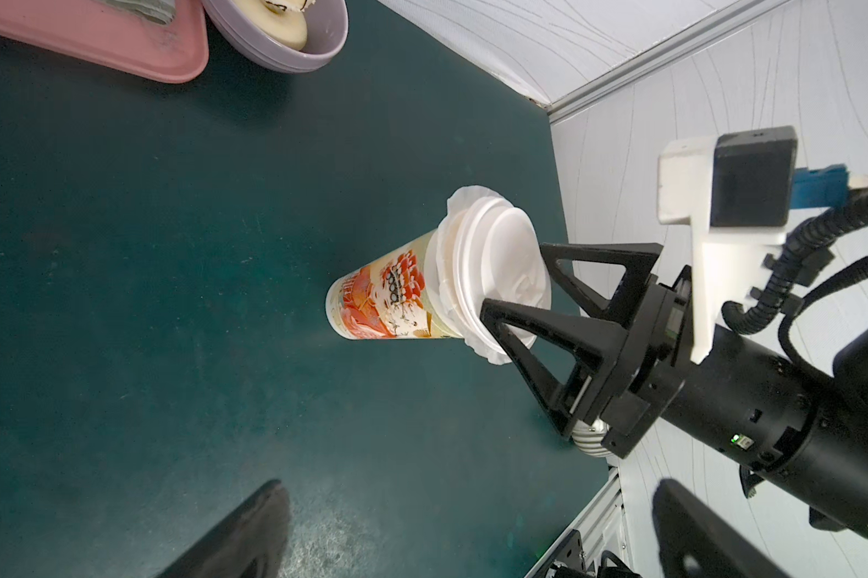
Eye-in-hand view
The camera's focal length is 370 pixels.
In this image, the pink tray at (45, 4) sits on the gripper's left.
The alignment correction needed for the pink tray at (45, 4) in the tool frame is 26.2 cm left and 13.8 cm up.
